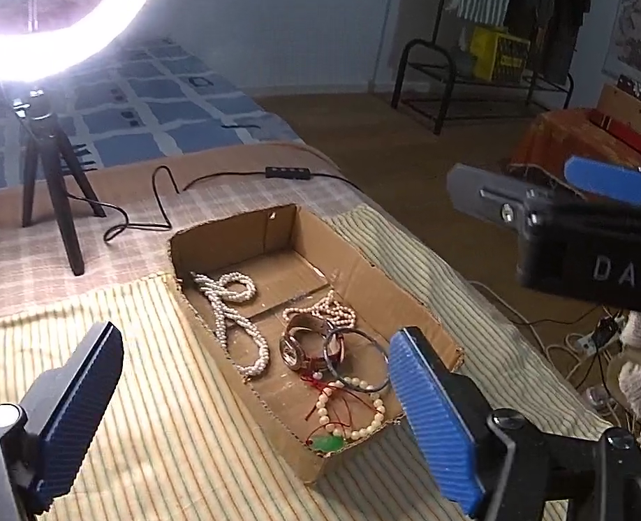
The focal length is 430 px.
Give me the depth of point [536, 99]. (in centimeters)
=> Roughly 292.9 centimeters
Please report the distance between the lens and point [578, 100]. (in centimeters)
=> Roughly 276.2 centimeters
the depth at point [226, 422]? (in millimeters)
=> Roughly 332 millimeters
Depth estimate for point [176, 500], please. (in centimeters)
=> Roughly 27.1 centimeters
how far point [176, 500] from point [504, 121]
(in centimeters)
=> Roughly 254.5 centimeters
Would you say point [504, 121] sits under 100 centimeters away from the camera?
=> No
